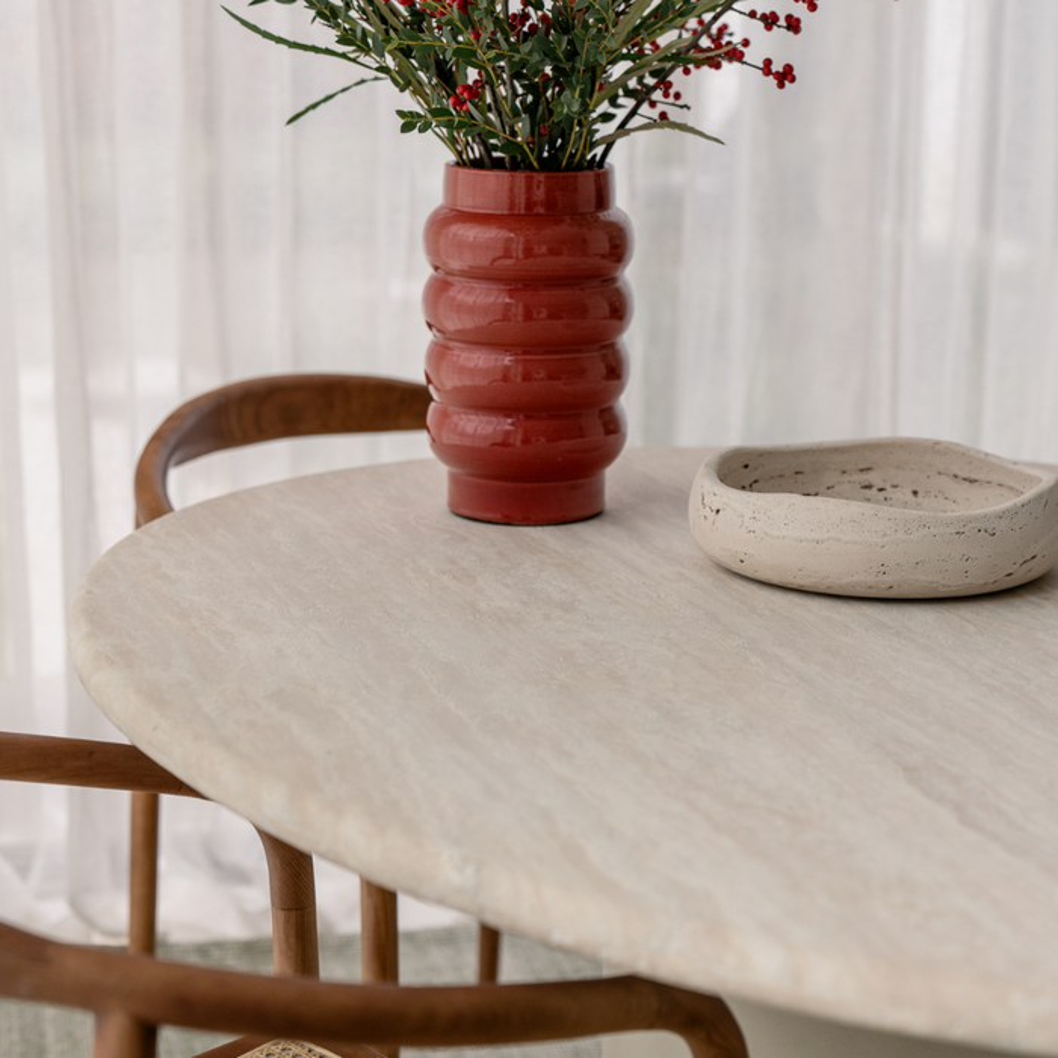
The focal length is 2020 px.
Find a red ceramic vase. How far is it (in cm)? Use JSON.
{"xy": [526, 340], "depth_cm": 173.7}
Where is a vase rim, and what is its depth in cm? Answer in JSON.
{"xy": [528, 191], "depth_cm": 171.4}
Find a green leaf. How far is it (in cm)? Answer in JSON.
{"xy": [286, 41], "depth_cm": 164.0}
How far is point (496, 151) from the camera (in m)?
1.719
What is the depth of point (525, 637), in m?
1.514
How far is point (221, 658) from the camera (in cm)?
145.5
